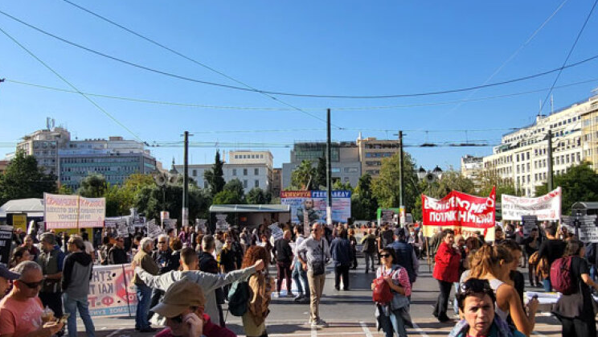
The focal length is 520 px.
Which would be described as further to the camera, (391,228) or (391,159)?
(391,159)

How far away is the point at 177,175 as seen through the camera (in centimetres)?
6208

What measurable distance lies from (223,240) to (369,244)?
22.0 feet

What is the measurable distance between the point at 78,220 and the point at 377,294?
1052cm

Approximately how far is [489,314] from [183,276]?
3709 millimetres

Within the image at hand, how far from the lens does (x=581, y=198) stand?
6563cm

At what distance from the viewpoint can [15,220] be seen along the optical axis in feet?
84.6

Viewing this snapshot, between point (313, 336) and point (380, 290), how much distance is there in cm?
316

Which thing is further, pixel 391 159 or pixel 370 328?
pixel 391 159

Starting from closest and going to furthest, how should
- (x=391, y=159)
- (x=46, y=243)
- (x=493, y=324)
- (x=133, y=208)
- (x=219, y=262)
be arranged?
(x=493, y=324) < (x=46, y=243) < (x=219, y=262) < (x=133, y=208) < (x=391, y=159)

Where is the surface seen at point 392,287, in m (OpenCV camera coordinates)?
(1.24, 1.59, 6.78)

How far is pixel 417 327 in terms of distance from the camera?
32.9 feet

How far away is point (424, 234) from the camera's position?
50.5 ft

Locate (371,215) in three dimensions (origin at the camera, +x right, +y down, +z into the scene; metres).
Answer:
(10.02, 6.53, 70.95)

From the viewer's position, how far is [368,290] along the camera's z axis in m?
15.4

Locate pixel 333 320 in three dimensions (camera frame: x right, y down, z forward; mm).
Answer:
(739, 3264, 10933)

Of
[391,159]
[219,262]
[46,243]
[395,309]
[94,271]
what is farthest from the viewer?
[391,159]

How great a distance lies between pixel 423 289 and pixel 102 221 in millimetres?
9612

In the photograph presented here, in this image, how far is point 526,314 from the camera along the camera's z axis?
464cm

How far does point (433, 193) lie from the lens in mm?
56769

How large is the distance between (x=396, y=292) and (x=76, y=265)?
5.61 metres

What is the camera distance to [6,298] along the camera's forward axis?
442cm

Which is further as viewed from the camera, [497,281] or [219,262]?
[219,262]
